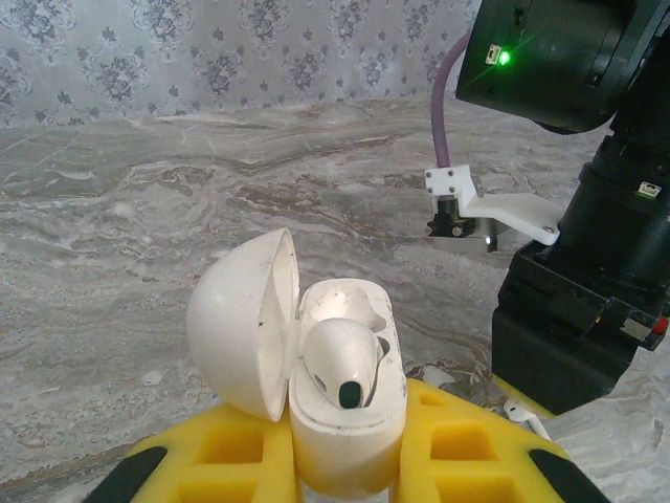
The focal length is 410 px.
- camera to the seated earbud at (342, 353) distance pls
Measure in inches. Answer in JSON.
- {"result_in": 2.6}
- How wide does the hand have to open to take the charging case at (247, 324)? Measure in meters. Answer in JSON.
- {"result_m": 0.045}
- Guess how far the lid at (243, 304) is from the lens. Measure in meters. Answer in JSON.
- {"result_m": 0.066}
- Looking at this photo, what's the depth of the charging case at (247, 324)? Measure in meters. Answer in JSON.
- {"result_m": 0.063}
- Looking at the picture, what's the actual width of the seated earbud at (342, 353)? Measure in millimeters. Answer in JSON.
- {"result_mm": 13}
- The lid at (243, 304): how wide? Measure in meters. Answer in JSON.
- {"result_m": 0.019}
